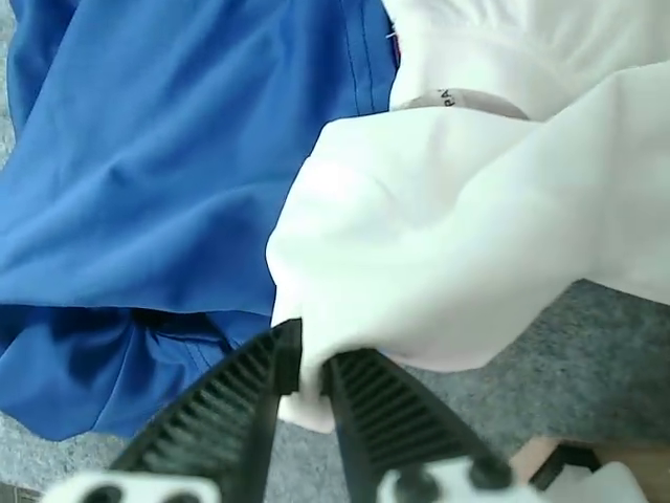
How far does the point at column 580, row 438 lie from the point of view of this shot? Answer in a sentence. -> The point at column 580, row 438 is at a depth of 19.4 cm.
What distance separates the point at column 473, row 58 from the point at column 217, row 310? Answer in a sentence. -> The point at column 217, row 310 lies at a distance from the point at column 473, row 58 of about 14.3 cm.
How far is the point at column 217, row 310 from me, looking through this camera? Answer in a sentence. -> Looking through the camera, the point at column 217, row 310 is about 20.7 cm away.
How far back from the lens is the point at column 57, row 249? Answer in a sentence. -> Relative to the camera, the point at column 57, row 249 sits at a depth of 19.1 cm.
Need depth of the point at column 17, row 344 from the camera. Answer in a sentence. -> The camera is separated from the point at column 17, row 344 by 20.0 cm.
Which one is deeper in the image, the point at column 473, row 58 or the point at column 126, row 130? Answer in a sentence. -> Comparing the point at column 473, row 58 and the point at column 126, row 130, the more distant object is the point at column 126, row 130.
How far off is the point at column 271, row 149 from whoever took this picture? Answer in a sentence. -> The point at column 271, row 149 has a depth from the camera of 20.1 cm.
